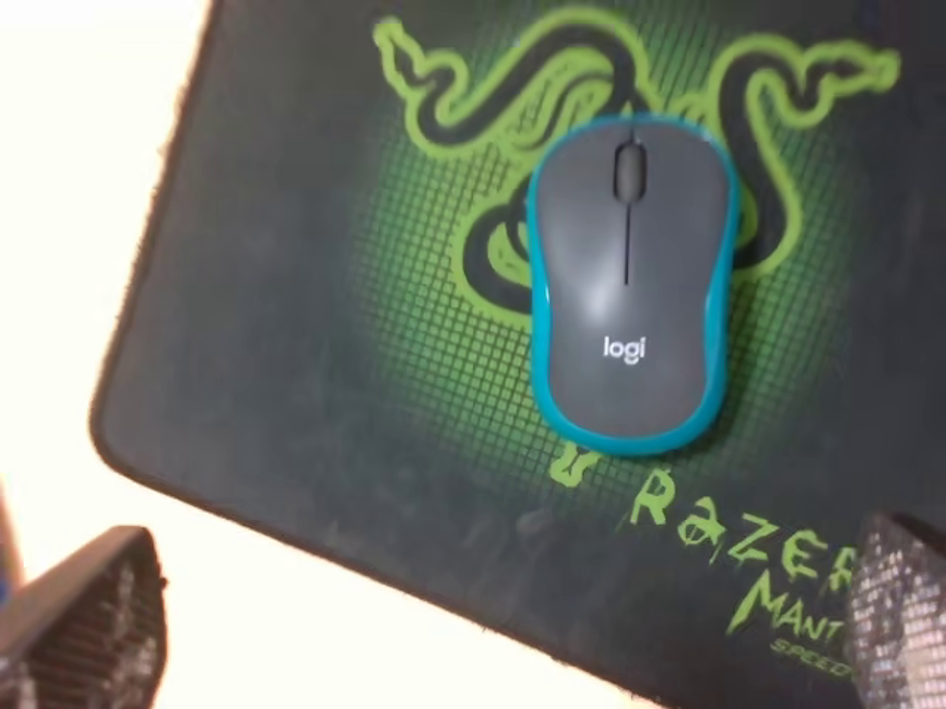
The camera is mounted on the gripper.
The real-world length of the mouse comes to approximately four inches.
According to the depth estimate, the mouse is ten inches from the camera.
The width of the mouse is two inches.
